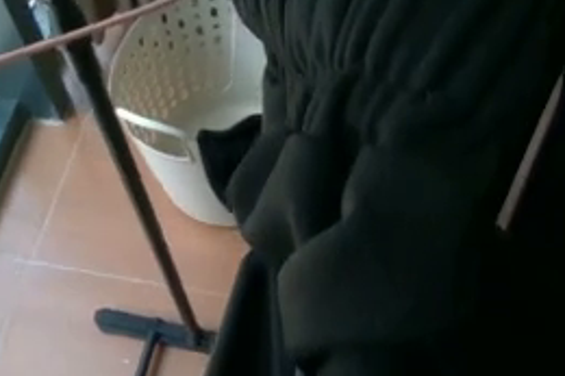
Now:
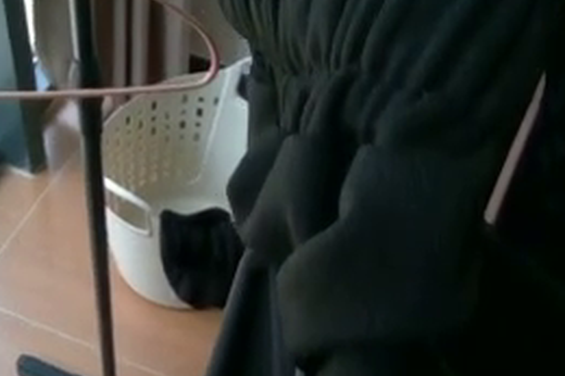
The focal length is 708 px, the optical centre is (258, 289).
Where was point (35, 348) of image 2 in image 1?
[109, 299]
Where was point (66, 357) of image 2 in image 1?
[140, 302]
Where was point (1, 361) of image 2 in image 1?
[79, 320]
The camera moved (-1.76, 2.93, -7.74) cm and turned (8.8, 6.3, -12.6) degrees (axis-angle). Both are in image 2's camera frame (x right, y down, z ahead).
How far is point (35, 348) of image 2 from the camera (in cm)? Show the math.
In image 1: (109, 299)
Lens distortion: small
With the camera's turn undone = (109, 299) rotated by (-8.8, -6.3, 12.6) degrees = (13, 367)
Shift in x = 13 - 35 = -22 px
Pixels from centre = 13 - 258 = -245 px
Depth = (focal length × move right - pixels from centre × move ahead) / shift = (708 × (-1.76) - (-245) × (-7.74)) / (-22) = (-1246.08 - 1896.3) / (-22) = -3142.38 / (-22) = 142.8 cm
